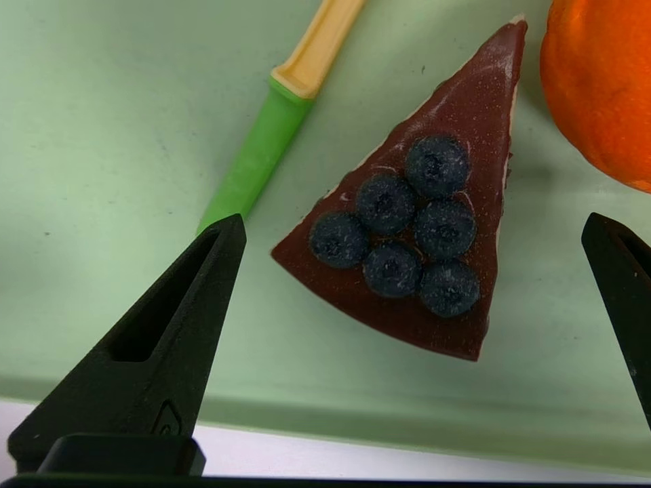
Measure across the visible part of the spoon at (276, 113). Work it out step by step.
Real span: about 1.4 cm
Edges: (262, 106), (300, 126)
Span in the image = sqrt((300 - 262)^2 + (126 - 106)^2) = 43 px
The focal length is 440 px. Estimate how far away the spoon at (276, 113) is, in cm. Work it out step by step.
Depth = focal length * real span / span in the image = 440 * 1.4 / 43 = 14.3 cm
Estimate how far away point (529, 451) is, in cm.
17.6
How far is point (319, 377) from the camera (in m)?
0.192
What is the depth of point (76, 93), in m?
0.176
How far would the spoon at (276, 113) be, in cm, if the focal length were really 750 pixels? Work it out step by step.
Depth = focal length * real span / span in the image = 750 * 1.4 / 43 = 24.4 cm
